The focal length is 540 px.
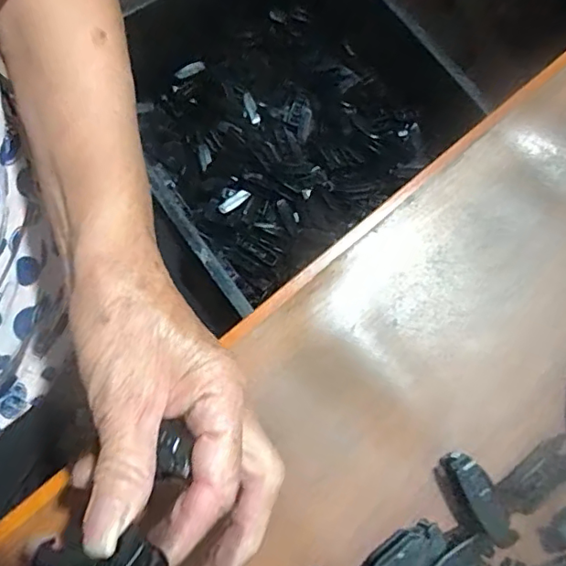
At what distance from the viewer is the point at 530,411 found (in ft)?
1.07

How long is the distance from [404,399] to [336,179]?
48.5 cm

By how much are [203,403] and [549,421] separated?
216mm

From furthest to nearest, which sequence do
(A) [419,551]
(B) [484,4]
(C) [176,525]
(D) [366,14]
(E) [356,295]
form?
(B) [484,4]
(D) [366,14]
(E) [356,295]
(A) [419,551]
(C) [176,525]

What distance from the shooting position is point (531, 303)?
13.35 inches

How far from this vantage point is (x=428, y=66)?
0.73 m

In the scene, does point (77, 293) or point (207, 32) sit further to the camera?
point (207, 32)

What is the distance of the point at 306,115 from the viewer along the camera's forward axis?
768 millimetres

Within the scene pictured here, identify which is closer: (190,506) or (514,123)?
(190,506)

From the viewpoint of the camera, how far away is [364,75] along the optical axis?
79.7 cm

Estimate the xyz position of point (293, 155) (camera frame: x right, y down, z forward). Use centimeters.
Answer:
(1.6, -18.3, 75.8)

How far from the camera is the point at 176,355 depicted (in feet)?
0.71

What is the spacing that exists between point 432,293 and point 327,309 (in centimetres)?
6.5

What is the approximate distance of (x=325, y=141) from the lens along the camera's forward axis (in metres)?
0.77

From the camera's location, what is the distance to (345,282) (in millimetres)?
333

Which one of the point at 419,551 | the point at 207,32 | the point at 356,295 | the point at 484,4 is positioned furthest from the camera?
the point at 484,4

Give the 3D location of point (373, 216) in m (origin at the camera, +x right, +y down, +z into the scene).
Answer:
(0.057, -0.043, 0.340)

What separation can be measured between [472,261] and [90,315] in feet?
0.77

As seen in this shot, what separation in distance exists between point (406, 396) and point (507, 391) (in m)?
0.06

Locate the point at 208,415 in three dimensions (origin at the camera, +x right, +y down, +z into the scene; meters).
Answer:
(-0.029, 0.051, 0.216)

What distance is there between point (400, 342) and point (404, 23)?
560 mm

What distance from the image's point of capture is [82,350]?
8.35 inches

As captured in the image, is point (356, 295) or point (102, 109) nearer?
point (102, 109)
